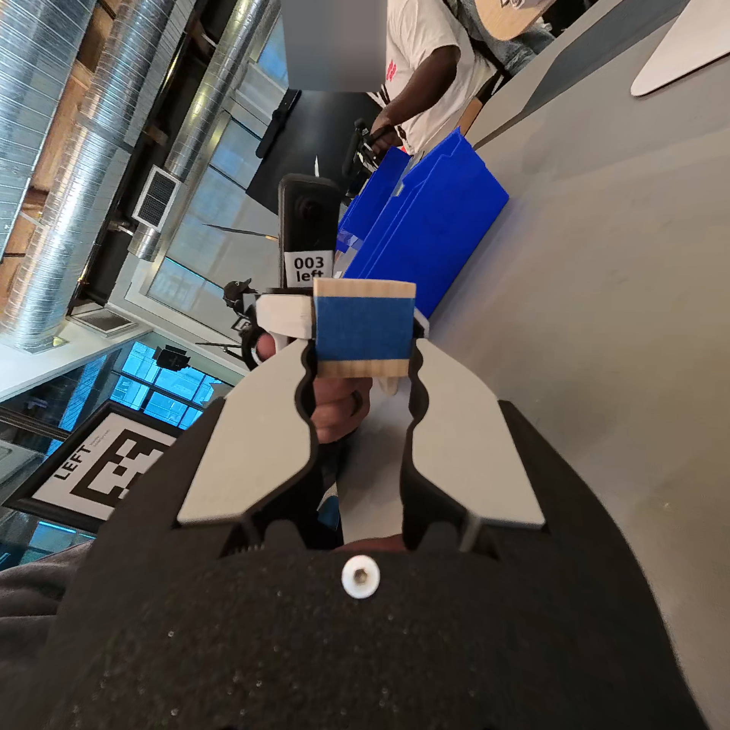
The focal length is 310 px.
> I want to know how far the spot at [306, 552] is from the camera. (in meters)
The camera is 0.052 meters from the spot at [306, 552].
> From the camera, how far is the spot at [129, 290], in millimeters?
Roughly 4694 millimeters.
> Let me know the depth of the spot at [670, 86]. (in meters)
0.239 meters, roughly.
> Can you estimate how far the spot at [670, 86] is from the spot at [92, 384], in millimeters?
Somewhere around 6002 millimeters.
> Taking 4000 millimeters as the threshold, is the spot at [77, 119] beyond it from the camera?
no
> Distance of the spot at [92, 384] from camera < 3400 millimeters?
no
